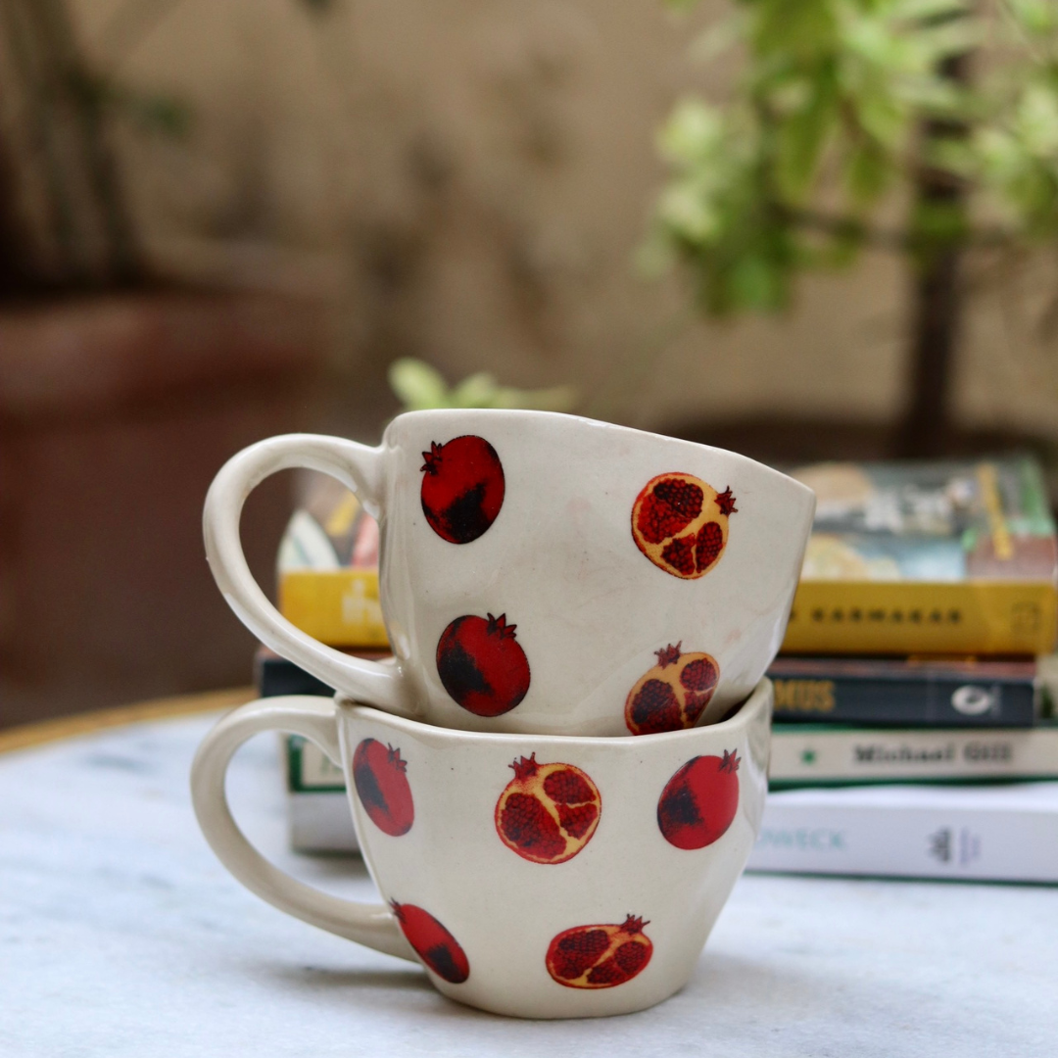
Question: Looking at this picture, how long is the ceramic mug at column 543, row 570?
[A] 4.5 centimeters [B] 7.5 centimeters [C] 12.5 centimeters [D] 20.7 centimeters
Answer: C

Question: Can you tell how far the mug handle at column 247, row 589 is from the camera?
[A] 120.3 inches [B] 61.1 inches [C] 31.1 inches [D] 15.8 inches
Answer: D

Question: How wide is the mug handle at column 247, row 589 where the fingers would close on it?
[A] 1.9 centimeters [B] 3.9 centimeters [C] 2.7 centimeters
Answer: B

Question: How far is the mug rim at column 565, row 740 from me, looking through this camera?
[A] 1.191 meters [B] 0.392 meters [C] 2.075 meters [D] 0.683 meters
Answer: B

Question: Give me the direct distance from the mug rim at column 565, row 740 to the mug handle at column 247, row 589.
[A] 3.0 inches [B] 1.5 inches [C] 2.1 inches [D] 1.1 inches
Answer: A

